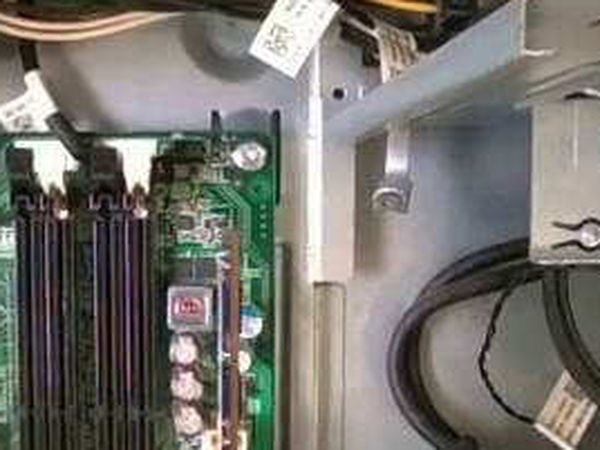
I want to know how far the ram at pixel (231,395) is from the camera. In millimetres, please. Approximately 230 millimeters.
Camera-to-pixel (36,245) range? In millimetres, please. It's 222 millimeters away.
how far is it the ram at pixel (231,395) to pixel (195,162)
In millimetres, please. roughly 61 millimeters
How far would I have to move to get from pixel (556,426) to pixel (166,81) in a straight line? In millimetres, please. 141 millimeters
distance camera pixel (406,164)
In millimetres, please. Looks like 232 millimeters.
